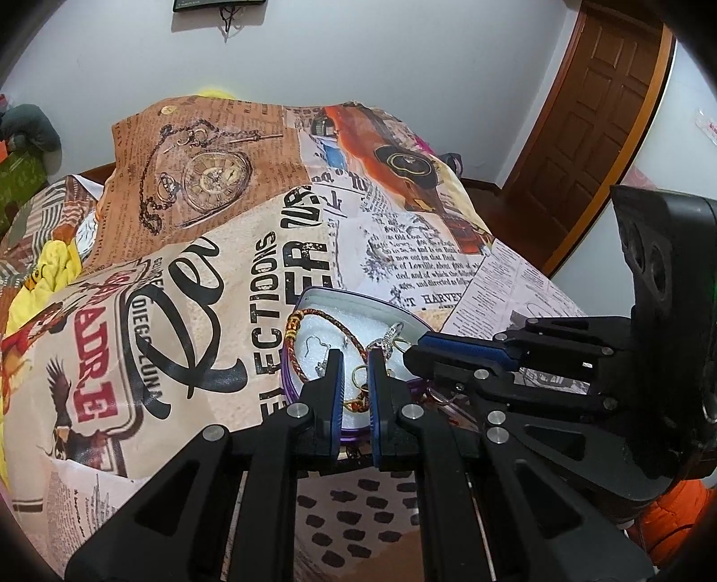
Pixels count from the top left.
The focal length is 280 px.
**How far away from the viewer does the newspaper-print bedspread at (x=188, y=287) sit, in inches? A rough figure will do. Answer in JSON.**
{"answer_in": 8}

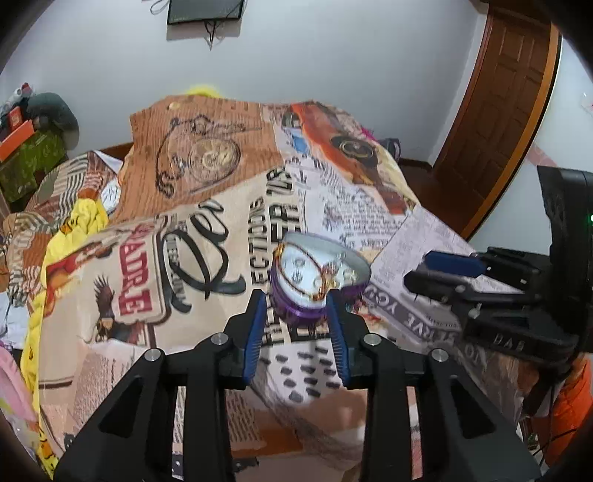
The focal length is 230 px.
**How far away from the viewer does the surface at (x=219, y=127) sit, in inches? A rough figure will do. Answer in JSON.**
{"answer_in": 20}

